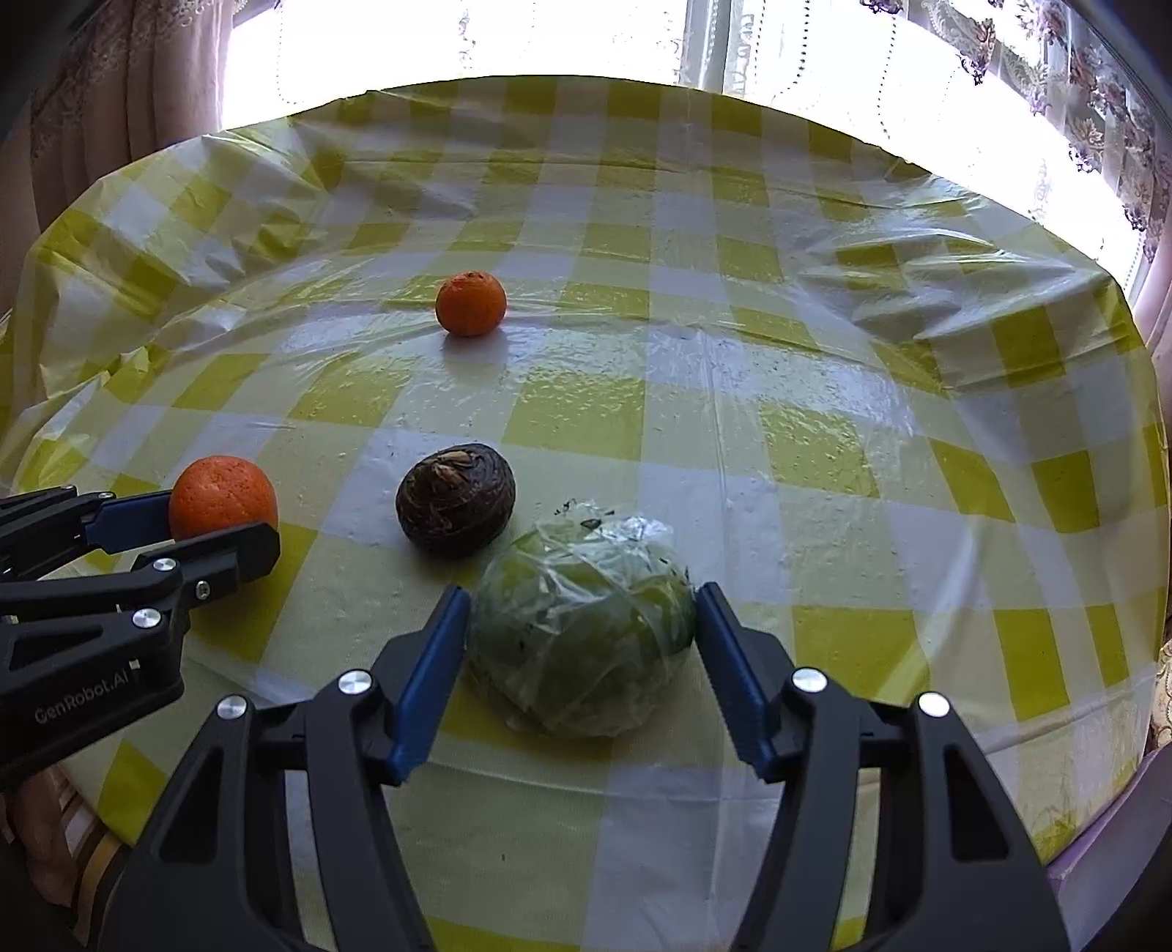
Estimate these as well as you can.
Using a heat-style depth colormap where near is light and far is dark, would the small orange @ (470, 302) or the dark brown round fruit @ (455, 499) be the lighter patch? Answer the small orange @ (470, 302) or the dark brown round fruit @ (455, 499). The dark brown round fruit.
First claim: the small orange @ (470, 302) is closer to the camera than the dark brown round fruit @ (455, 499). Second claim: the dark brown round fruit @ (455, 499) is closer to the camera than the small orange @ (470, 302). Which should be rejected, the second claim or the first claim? The first claim.
